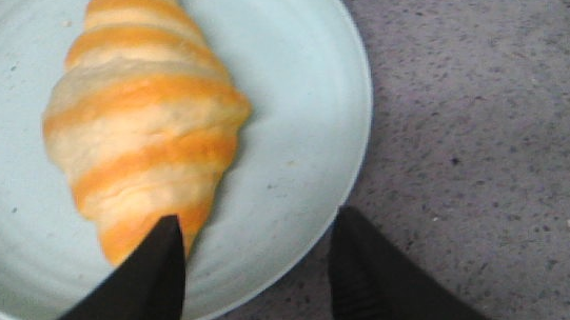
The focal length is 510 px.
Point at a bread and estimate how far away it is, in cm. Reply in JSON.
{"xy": [143, 131], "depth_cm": 19.5}
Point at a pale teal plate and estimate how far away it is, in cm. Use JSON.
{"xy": [288, 25], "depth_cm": 26.5}
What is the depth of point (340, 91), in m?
0.241
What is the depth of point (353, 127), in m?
0.227
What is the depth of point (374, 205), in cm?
23.4
